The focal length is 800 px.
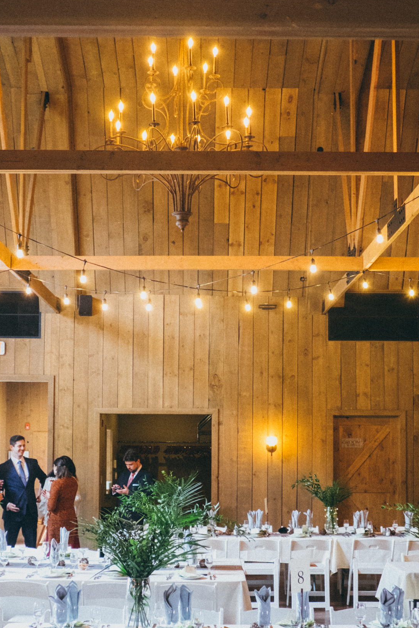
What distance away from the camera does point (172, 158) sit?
258 inches

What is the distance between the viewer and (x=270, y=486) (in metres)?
12.0

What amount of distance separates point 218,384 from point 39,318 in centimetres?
291

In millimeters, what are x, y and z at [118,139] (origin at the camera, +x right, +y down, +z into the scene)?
(-798, -1520, 7221)

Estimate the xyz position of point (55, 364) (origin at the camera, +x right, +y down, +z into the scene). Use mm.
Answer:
(-2349, 776, 12203)

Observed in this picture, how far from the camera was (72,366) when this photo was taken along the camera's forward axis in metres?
12.2

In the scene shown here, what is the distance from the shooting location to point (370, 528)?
9477mm

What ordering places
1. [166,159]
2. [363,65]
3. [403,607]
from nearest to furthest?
[403,607]
[166,159]
[363,65]

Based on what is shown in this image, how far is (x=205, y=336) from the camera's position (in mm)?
12254

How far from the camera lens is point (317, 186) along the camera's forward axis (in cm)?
1202

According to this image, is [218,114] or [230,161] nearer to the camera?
[230,161]

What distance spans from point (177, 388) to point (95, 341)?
1448 mm

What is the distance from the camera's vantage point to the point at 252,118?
11649 millimetres

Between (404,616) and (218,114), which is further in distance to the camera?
(218,114)

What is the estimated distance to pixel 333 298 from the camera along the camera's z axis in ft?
37.0

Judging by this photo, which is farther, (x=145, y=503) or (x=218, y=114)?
(x=218, y=114)

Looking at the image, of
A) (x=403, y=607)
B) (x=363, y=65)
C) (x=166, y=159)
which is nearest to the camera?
(x=403, y=607)

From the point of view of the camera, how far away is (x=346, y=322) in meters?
12.3

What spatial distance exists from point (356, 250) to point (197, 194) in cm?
292

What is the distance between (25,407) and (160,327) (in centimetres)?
470

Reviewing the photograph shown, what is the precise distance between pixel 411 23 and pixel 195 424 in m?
11.9

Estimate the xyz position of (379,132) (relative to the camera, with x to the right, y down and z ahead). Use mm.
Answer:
(2224, -2354, 10744)

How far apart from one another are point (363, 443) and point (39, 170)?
290 inches
